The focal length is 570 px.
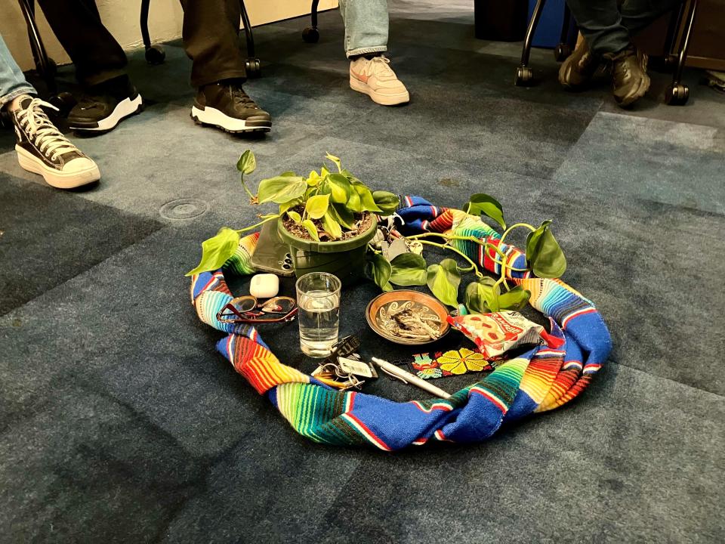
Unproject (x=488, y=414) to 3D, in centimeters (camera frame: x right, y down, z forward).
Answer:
(16, 18, 72)

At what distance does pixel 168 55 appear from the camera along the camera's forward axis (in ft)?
8.15

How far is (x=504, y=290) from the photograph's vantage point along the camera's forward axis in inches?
40.1

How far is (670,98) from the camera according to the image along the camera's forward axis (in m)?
1.92

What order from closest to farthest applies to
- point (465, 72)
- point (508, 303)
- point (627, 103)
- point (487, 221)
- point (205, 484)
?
1. point (205, 484)
2. point (508, 303)
3. point (487, 221)
4. point (627, 103)
5. point (465, 72)

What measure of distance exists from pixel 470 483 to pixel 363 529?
0.46ft

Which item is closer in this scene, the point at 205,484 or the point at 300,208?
the point at 205,484

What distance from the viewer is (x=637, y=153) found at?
160cm

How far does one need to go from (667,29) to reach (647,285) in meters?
1.68

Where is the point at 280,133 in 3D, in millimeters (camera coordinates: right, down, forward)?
(-246, -417, 1722)

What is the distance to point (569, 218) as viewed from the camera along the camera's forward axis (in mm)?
1271

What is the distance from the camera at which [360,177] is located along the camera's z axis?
1.44 meters

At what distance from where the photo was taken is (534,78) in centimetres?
221

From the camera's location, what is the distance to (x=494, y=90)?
2105mm

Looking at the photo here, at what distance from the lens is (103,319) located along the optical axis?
37.3 inches

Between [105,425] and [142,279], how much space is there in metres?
0.36

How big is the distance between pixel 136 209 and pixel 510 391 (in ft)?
3.08

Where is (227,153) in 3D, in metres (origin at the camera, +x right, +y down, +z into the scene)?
(-0.37, -0.33, 1.59)

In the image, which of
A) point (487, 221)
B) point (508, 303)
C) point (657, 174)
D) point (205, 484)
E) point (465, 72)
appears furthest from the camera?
point (465, 72)

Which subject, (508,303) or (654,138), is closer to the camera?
(508,303)

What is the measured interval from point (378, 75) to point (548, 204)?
894mm

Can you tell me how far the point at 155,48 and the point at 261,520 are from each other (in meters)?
2.24

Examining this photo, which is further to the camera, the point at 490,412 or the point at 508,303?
the point at 508,303
